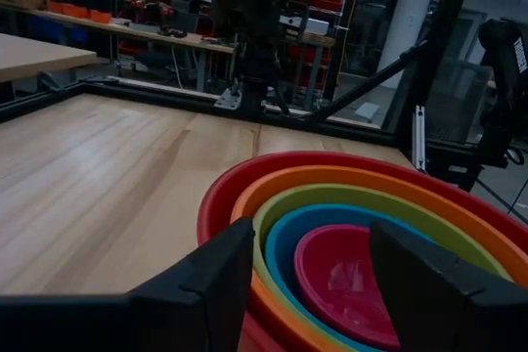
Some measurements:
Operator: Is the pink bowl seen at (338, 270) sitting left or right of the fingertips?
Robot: right
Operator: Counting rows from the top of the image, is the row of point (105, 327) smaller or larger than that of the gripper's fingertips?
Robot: larger
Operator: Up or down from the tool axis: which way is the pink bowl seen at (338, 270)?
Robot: down
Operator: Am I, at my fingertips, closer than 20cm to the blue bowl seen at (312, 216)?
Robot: yes
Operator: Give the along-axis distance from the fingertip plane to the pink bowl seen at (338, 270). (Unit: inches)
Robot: 4.4in
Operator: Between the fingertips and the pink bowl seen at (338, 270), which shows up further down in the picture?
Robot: the pink bowl seen at (338, 270)
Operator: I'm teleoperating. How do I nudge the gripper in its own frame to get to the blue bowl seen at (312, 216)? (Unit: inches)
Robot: right by 0.3in / down by 2.3in / forward by 5.1in
